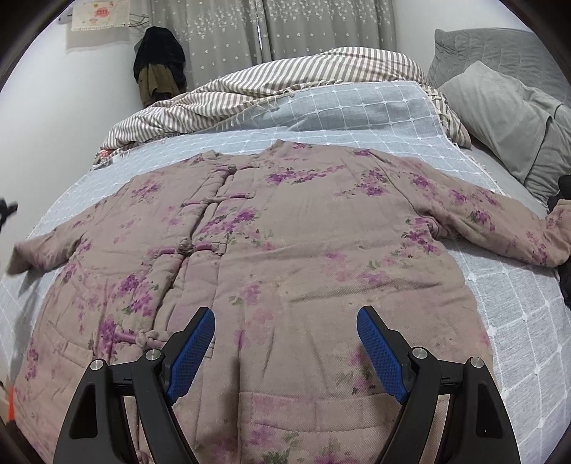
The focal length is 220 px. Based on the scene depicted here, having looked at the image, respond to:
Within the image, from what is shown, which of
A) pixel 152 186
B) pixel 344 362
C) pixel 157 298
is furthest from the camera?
pixel 152 186

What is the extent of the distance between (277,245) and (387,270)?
10.5cm

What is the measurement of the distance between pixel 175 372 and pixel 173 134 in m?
1.014

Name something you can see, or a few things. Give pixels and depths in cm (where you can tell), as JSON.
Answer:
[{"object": "striped duvet", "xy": [286, 82], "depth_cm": 58.1}, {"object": "mauve padded jacket", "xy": [286, 250], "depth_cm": 20.6}, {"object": "light blue checked cover", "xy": [518, 339]}]

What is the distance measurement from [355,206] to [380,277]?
4.02 inches

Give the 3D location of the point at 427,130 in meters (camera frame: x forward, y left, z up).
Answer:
(0.496, -0.431, 0.364)

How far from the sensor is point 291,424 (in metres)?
0.101

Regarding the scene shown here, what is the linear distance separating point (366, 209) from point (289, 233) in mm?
90

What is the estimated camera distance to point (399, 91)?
49.7cm

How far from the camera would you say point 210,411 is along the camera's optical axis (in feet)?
0.369

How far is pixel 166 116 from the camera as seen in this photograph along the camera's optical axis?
723 millimetres

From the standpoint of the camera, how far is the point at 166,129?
2.471ft

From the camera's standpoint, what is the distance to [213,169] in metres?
0.392

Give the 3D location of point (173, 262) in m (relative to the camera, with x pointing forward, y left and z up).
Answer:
(0.214, 0.121, -0.013)

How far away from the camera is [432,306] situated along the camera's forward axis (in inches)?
5.44

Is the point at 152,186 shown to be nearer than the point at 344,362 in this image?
No

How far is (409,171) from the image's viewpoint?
277 millimetres
